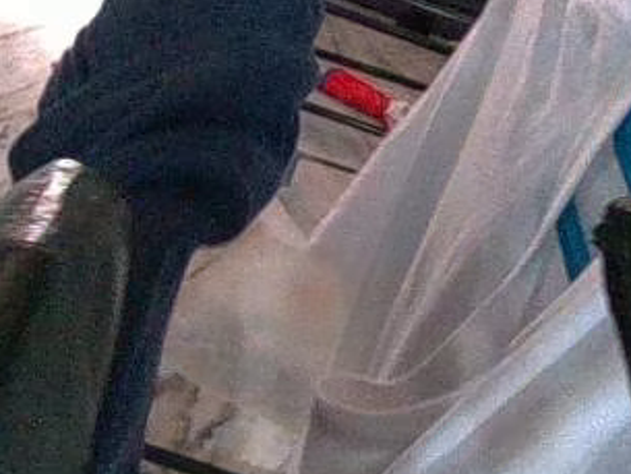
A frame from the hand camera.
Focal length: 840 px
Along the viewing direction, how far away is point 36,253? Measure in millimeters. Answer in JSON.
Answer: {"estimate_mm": 73}
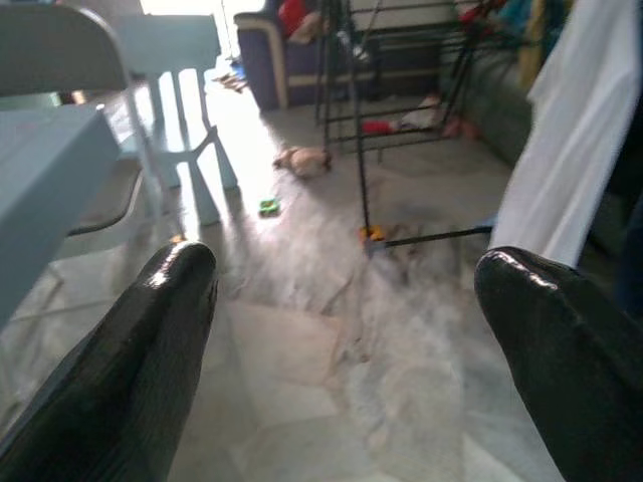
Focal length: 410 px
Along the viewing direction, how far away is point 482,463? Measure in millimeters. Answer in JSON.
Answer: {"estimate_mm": 773}
